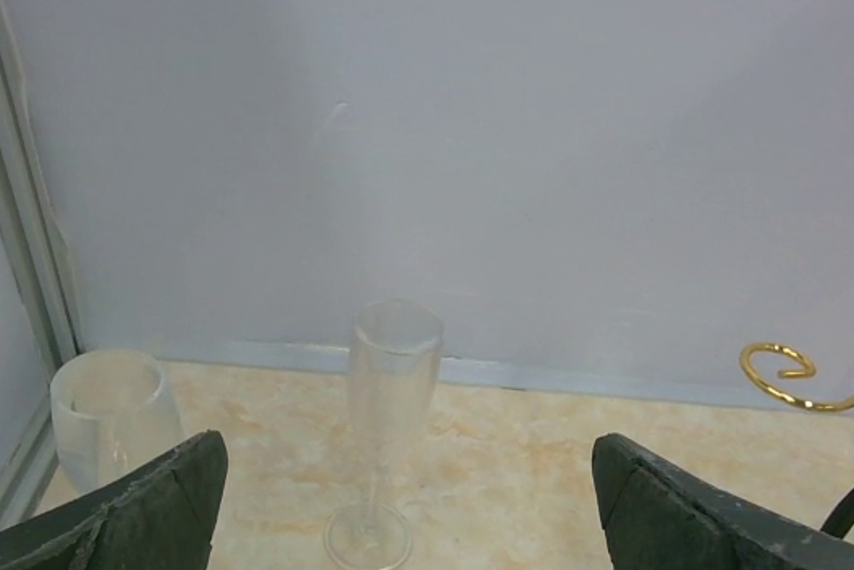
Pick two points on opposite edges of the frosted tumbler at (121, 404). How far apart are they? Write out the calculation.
Actual size ≈ 6.5 cm
Opposite edges: (56, 438), (169, 381)
Size in the image = sqrt((169 - 56)^2 + (438 - 381)^2) = 127 px
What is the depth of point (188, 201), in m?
0.554
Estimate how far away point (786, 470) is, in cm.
61.6
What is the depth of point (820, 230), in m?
0.579
